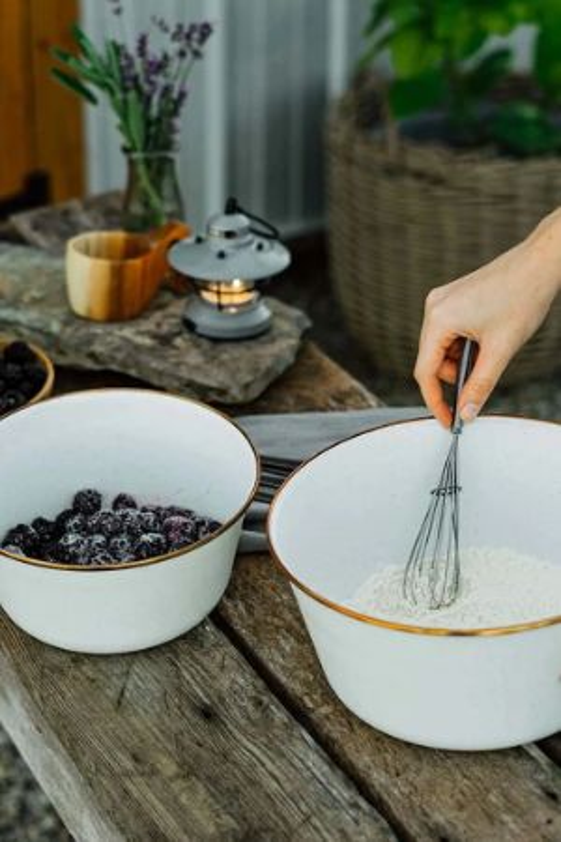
Of the metal whisk at pixel (440, 522) and the wooden mug at pixel (116, 270), the one farther from the camera is the wooden mug.
Of the glass vase at pixel (152, 191) and pixel (554, 431), the one farther from the camera is the glass vase at pixel (152, 191).
Of pixel (135, 199) and pixel (223, 648), the one farther from the camera is pixel (135, 199).
Of the camping lantern at pixel (229, 274) and pixel (356, 470), the one farther from the camera is the camping lantern at pixel (229, 274).
